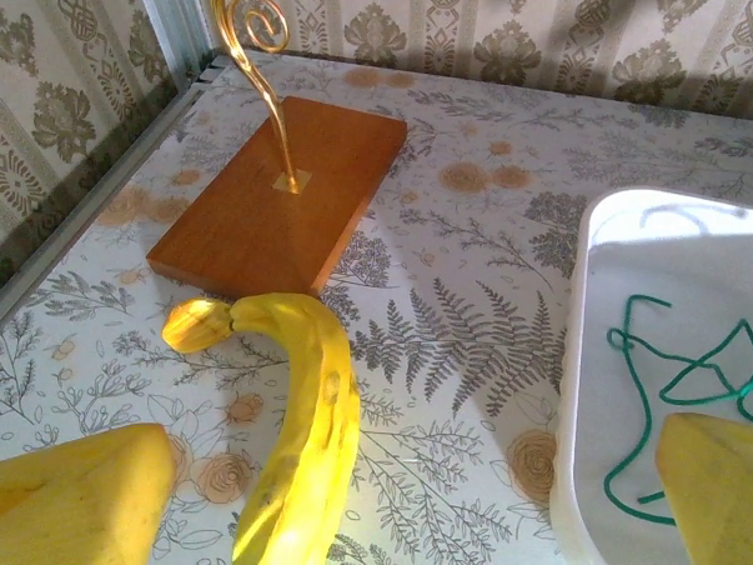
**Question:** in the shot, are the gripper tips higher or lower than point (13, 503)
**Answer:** In the shot, the gripper tips appear higher than point (13, 503).

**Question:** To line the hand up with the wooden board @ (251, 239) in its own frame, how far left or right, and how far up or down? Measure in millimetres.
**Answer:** Aligning the claw with the wooden board @ (251, 239) in the gripper's own frame takes 111 millimetres left and 62 millimetres down.

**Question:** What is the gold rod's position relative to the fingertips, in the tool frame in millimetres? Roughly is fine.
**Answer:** About 111 millimetres left, 81 millimetres up and 254 millimetres forward.

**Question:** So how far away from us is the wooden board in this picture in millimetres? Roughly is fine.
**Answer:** Depth: 346 millimetres.

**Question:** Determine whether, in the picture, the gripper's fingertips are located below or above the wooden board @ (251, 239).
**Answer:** The gripper's fingertips appear below the wooden board @ (251, 239) in the picture.

